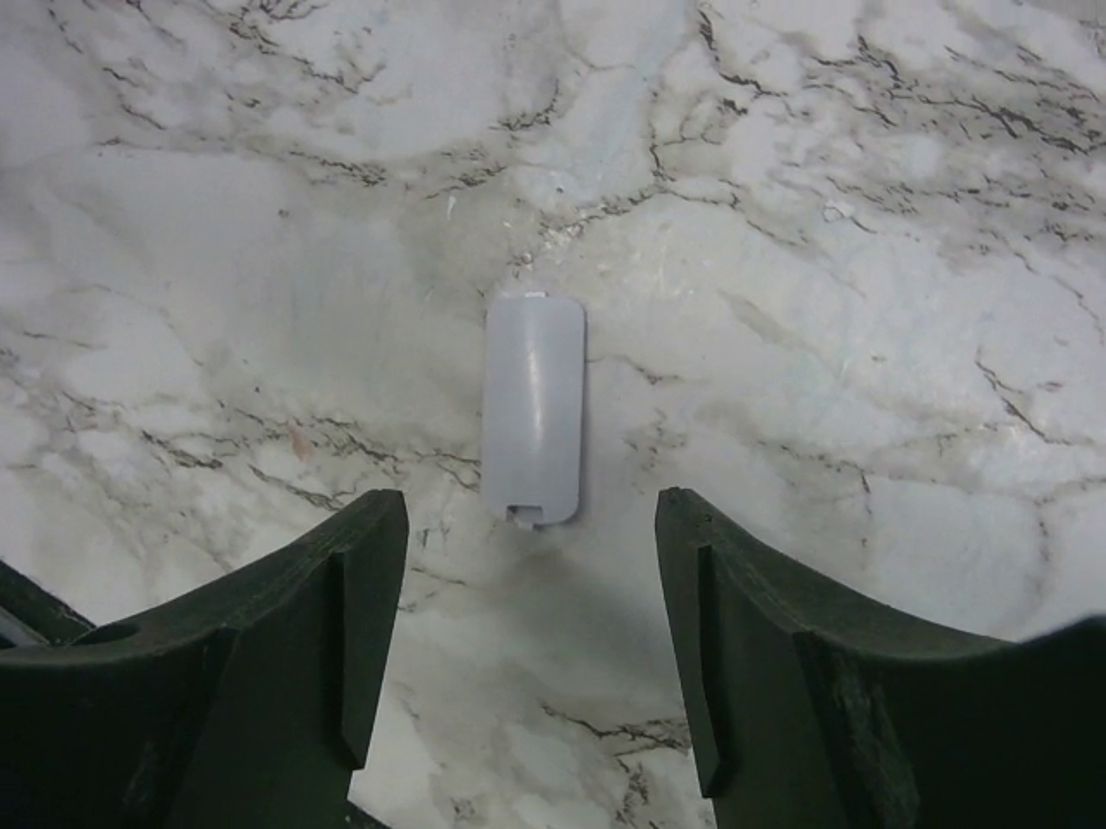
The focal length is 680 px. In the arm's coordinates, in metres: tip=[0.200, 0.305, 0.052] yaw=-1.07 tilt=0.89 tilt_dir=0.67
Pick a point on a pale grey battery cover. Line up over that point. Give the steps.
Pale grey battery cover: at (536, 329)
Spot straight below the gripper: (563, 490)
Offset right in the image ≈ -0.006 m
Offset up in the image ≈ 0.043 m
Image right, in the arm's axes = (cos(yaw), sin(yaw)) = (cos(-1.07), sin(-1.07)) = (0.480, -0.877)
Image up, in the arm's axes = (-sin(yaw), cos(yaw)) = (0.877, 0.480)
Move = offset right × image right + offset up × image up = -0.006 × (0.480, -0.877) + 0.043 × (0.877, 0.480) = (0.035, 0.026) m
New position = tip + move = (0.200, 0.305) + (0.035, 0.026) = (0.235, 0.331) m
Distance to move = √(0.035² + 0.026²) = 0.044 m
Already lined up (within 0.02 m)? 0.044 ≥ 0.02, so no
